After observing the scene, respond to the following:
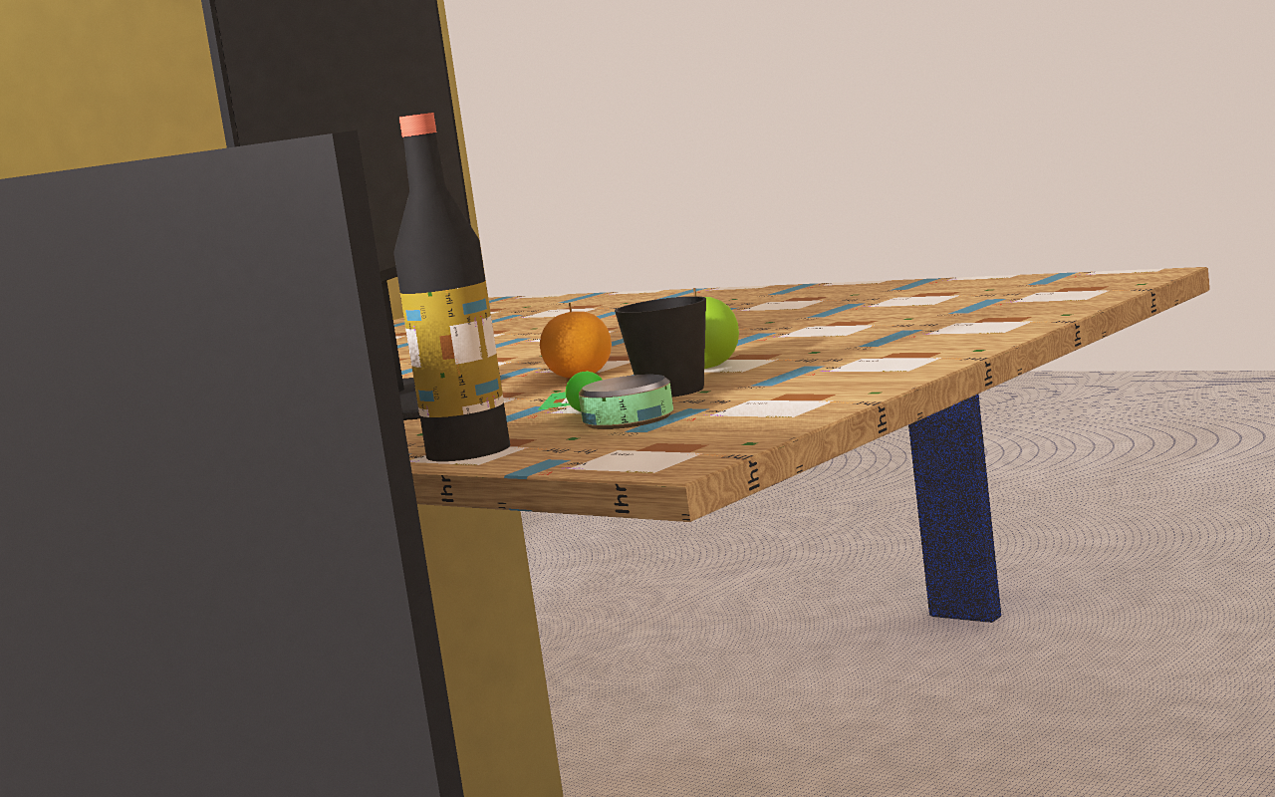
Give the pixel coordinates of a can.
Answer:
(626, 401)

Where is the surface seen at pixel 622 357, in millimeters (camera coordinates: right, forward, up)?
(-18, 2012, 48)

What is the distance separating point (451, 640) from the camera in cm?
282.5

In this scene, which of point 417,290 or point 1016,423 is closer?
point 417,290

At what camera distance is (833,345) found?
6.199 ft

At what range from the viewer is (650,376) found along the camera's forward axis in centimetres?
163.0

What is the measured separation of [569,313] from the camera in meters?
1.89

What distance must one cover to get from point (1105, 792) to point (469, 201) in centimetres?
139.3

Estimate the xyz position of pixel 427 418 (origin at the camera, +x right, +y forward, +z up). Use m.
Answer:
(-0.185, 1.541, -0.018)

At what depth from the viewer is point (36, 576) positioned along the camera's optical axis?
1.37 metres

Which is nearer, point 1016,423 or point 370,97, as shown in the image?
point 370,97

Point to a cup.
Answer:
(666,340)

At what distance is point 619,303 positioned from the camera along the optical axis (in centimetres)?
253.7

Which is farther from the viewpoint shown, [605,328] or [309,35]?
[605,328]

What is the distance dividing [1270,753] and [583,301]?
134.7cm

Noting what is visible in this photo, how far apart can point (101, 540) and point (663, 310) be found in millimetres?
598

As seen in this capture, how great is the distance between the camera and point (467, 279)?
4.980ft

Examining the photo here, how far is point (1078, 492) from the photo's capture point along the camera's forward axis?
15.206 ft

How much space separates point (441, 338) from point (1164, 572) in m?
2.74
